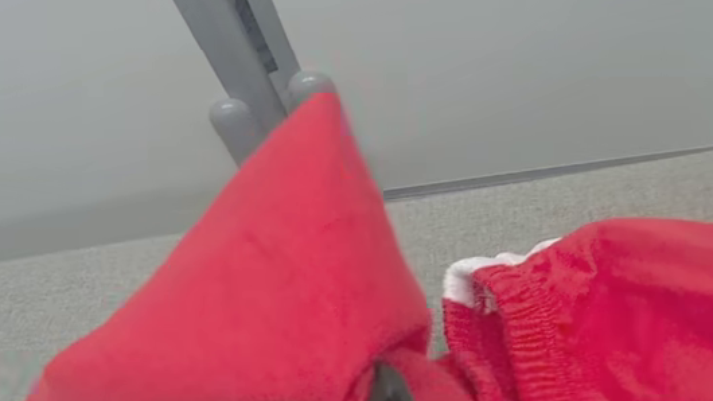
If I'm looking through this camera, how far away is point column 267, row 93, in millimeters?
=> Roughly 604 mm.
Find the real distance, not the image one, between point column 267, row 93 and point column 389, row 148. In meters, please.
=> Roughly 0.135 m.
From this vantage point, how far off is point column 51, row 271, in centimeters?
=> Roughly 35.9 cm.
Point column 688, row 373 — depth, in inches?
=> Roughly 7.6 in.
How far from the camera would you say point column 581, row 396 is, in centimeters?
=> Roughly 19.2 cm.
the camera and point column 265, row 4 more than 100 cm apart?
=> No.
